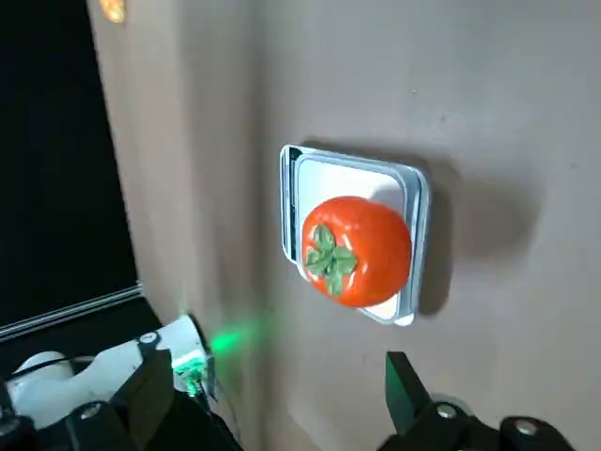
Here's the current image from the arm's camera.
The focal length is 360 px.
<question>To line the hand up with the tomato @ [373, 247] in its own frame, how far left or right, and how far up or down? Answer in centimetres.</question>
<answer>right 5.5, up 3.1</answer>
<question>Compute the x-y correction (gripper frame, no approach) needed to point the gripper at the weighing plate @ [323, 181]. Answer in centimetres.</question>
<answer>right 2.8, up 7.5</answer>
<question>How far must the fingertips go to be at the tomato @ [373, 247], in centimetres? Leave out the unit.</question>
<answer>10.9</answer>
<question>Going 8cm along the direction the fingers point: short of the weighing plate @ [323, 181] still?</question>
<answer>yep</answer>
